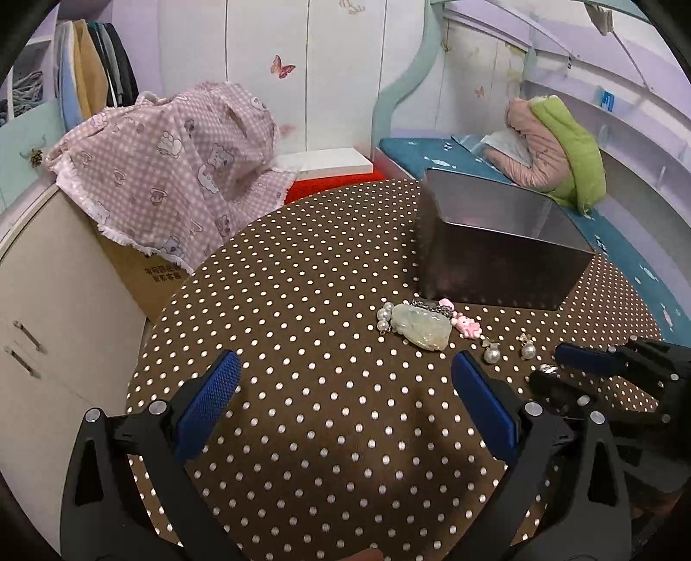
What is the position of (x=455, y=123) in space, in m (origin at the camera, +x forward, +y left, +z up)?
(1.388, -0.704, 0.991)

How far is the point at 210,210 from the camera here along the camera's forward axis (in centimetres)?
63.8

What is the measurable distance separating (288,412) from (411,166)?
1.194 meters

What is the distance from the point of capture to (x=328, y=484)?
0.103 metres

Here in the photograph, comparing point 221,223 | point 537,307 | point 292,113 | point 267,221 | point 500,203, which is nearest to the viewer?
point 537,307

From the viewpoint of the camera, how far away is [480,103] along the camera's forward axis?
1296 mm

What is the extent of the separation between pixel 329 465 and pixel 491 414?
87 mm

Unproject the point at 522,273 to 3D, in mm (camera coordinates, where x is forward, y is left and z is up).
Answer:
(162, -128, 3)

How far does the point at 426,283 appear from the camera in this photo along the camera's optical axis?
0.610 feet

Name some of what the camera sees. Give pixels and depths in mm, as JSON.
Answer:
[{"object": "box", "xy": [497, 250], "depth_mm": 153}, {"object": "pink checked cloth", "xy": [173, 160], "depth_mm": 507}, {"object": "jade pendant", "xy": [421, 330], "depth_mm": 163}]

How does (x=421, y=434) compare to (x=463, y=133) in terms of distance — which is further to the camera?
(x=463, y=133)

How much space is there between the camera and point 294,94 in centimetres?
108.8

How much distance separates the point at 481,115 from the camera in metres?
1.360

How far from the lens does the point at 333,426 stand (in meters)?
0.127

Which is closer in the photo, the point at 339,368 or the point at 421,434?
the point at 421,434

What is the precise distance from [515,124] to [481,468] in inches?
60.52

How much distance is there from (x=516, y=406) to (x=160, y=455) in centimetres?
10.5

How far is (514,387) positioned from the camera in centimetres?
13.9
